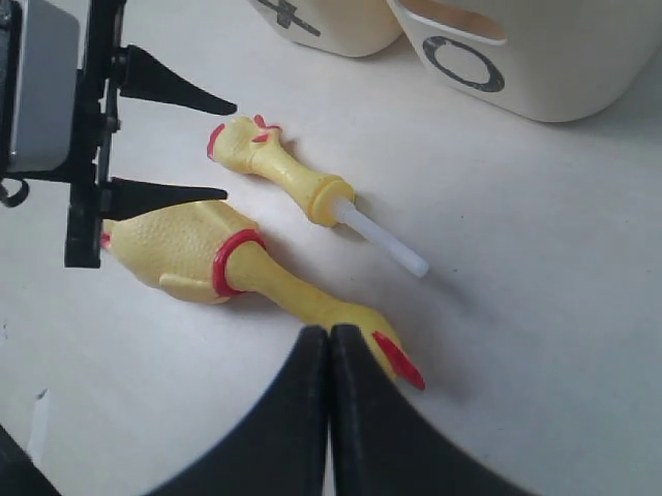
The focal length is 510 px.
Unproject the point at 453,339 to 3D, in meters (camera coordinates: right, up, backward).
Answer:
(0.080, -0.073, -0.330)

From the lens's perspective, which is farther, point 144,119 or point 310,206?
point 144,119

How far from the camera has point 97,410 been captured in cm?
44.1

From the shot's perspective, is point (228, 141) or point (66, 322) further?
point (66, 322)

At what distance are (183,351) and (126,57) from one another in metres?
0.25

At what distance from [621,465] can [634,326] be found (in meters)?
0.07

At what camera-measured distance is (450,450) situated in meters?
0.07

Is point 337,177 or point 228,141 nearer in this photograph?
point 337,177

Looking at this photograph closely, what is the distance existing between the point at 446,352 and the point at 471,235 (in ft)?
0.27

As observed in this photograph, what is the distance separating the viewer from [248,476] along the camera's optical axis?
62mm

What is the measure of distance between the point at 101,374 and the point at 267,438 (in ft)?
1.44

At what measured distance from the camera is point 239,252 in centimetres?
36.6

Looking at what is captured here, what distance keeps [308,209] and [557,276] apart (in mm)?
173

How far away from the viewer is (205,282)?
0.37 metres

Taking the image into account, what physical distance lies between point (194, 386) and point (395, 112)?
10.68 inches

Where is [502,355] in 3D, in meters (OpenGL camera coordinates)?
(0.106, -0.080, -0.315)

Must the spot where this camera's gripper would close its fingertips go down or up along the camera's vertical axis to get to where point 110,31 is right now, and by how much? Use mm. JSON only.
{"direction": "up", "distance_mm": 131}

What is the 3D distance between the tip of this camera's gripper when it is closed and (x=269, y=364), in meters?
0.28

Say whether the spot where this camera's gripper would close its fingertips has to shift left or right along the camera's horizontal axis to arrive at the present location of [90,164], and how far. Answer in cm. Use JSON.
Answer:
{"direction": "left", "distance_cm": 11.9}

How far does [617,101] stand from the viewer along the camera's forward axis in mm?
339

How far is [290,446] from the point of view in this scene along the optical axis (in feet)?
0.23

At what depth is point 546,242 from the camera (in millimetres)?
327

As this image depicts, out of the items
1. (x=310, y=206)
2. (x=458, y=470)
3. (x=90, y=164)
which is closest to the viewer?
(x=458, y=470)

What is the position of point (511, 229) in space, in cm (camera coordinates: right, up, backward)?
(12.1, -0.2, -33.9)

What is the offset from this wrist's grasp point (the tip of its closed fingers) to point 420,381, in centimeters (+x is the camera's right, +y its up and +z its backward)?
(5.4, -6.0, -18.1)

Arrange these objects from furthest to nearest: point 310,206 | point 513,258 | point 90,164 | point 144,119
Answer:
point 144,119
point 310,206
point 513,258
point 90,164

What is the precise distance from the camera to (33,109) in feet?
0.70
